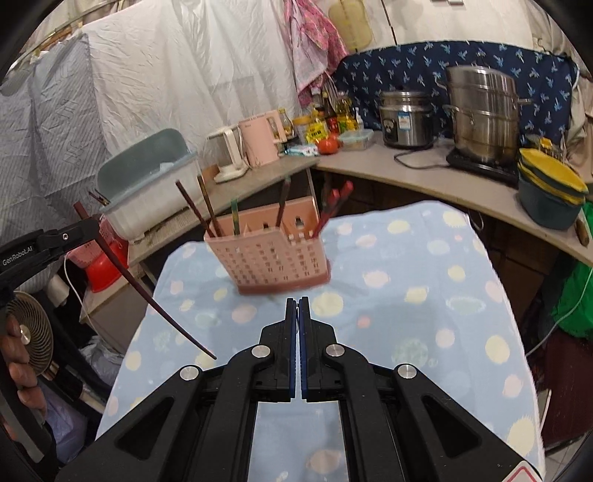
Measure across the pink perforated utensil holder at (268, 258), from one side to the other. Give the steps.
True size ≈ 15.9 cm
Opposite edges: (257, 208), (275, 292)
Apparent size = √((275 - 257)² + (292 - 208)²) = 86 px
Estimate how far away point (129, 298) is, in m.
0.651
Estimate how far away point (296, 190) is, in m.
1.075
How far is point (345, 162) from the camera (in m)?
0.847
